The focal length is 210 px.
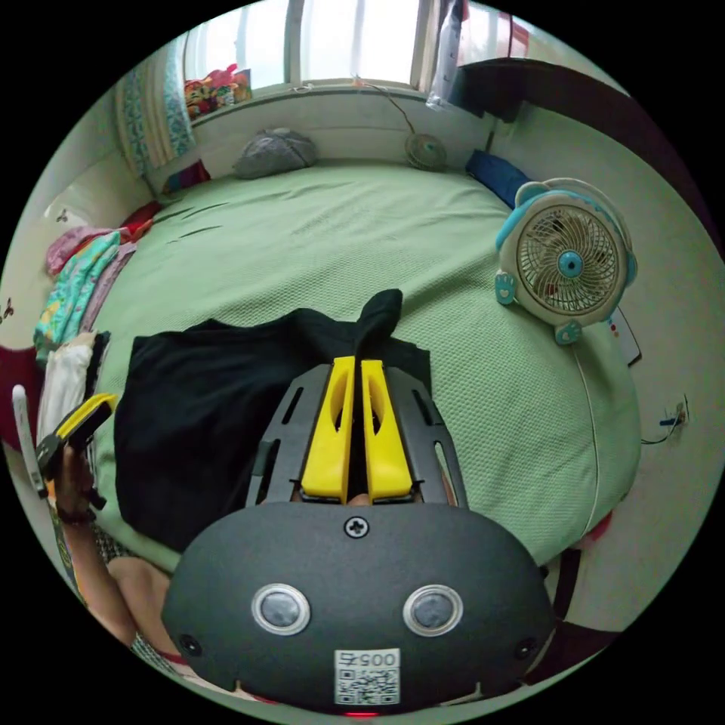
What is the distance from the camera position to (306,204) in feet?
1.677

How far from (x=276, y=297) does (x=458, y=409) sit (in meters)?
0.327

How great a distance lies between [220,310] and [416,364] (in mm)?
333

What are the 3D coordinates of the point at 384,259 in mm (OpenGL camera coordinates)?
(38, 209, -377)

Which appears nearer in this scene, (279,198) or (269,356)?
(269,356)

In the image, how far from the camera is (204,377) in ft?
0.855

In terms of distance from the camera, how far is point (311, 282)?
1.116 feet

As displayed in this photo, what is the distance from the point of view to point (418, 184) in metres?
0.607

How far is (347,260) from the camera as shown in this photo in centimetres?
36.9

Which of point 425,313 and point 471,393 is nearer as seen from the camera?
point 471,393

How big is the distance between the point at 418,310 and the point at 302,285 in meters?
0.199

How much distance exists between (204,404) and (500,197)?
1.283 metres

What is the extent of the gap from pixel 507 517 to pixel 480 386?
19.4 cm

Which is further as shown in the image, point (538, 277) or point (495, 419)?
point (538, 277)

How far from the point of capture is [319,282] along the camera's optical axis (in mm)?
342

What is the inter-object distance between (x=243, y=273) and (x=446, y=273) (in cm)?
38.8

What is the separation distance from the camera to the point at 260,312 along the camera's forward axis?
313 millimetres

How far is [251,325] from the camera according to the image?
0.304 m

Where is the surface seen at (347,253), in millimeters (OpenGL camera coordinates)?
(-34, 224, -378)

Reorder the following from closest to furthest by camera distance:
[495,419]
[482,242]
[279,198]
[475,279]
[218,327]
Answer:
[495,419]
[218,327]
[475,279]
[482,242]
[279,198]

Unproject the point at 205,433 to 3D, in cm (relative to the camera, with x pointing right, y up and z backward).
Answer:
(-21.1, -8.8, -22.4)

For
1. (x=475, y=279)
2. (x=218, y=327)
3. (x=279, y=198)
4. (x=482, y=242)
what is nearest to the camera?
(x=218, y=327)

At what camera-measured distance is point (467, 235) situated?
45.0 centimetres
